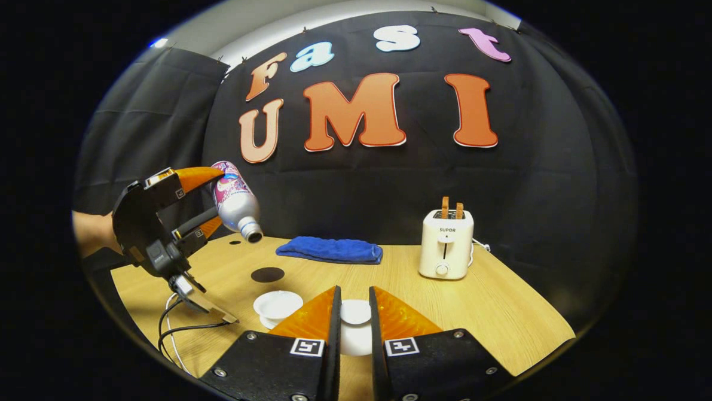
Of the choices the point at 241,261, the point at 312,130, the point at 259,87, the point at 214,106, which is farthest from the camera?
the point at 214,106

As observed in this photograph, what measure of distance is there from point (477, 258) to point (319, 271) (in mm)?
466

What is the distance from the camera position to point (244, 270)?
459 mm

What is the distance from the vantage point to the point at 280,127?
71.5 centimetres

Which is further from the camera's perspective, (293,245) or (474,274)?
(293,245)

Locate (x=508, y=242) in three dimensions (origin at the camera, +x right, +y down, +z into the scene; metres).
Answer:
(0.522, 0.159, 0.482)

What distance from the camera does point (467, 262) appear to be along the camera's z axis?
1.201ft

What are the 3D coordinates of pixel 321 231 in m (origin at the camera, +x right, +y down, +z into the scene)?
(-0.134, 0.137, 0.734)

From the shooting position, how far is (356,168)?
64.3 centimetres

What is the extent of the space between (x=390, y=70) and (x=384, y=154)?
368 mm

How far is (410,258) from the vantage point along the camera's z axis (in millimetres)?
546

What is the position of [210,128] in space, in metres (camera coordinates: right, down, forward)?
(-0.930, -0.531, 0.879)

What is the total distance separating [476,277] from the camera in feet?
1.182

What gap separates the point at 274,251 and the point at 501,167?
84.5cm

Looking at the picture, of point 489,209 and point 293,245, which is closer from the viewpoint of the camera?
point 489,209

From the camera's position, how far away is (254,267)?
0.490m

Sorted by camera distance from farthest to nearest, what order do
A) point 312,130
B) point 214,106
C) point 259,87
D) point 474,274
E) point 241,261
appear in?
point 214,106
point 259,87
point 312,130
point 241,261
point 474,274

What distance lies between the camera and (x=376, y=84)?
54.8 centimetres

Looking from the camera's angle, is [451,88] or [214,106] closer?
[451,88]

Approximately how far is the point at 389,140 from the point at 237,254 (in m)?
0.703

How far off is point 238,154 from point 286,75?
51.5cm

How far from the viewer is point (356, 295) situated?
0.365 metres

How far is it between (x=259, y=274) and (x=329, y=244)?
279 mm
